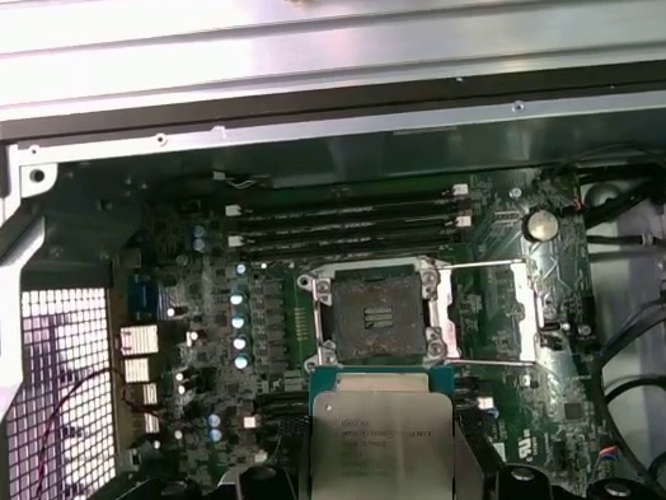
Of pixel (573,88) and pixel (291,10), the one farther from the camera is pixel (291,10).
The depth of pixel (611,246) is 34 cm.
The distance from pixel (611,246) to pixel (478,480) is 28 cm.
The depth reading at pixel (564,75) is 19 cm.
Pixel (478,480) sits 12 cm from the camera.
